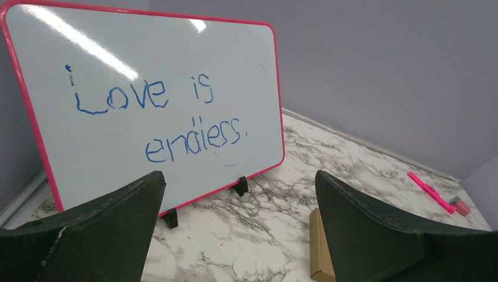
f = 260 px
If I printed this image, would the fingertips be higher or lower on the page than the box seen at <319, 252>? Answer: higher
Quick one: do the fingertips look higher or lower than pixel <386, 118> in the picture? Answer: lower
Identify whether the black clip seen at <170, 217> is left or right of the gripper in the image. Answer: left
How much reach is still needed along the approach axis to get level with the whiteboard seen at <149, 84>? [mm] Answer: 220mm
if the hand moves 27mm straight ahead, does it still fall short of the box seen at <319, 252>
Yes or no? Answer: yes
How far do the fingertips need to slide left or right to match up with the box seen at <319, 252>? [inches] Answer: 5.1in right
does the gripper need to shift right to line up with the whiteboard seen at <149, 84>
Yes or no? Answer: no
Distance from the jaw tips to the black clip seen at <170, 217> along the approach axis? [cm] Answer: 8.5cm
